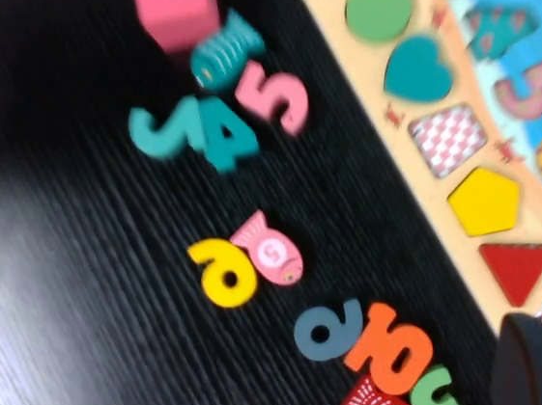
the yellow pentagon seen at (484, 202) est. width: 3.7 cm
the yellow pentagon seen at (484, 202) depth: 31.7 cm
